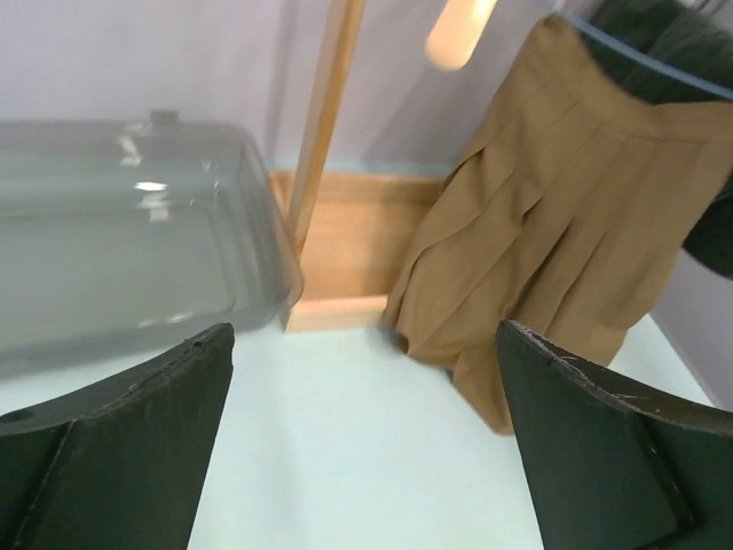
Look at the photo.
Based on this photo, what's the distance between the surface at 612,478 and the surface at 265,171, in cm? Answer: 56.8 centimetres
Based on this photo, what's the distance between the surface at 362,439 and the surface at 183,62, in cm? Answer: 50.3 centimetres
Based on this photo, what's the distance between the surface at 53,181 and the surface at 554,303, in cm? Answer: 63.1 centimetres
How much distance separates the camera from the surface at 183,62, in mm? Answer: 550 millimetres
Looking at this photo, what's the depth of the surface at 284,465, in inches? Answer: 18.2 inches
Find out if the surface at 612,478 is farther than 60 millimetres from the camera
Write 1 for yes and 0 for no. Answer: 1
